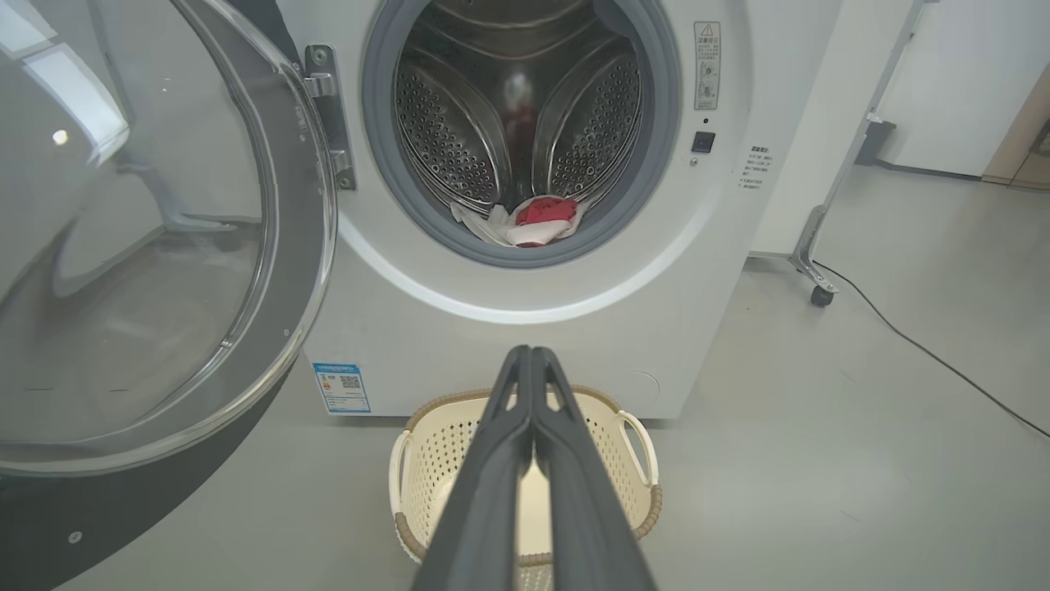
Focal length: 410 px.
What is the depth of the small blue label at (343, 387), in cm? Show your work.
Real size: about 6.7 cm
Opposite edges: (321, 393), (363, 382)
Apparent size = sqrt((363 - 321)^2 + (393 - 382)^2) = 43 px
Distance from the camera = focal length * real size / apparent size = 410 * 6.7 / 43 = 63.9 cm
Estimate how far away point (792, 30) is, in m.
0.35
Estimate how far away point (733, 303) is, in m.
1.07
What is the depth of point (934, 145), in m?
2.74
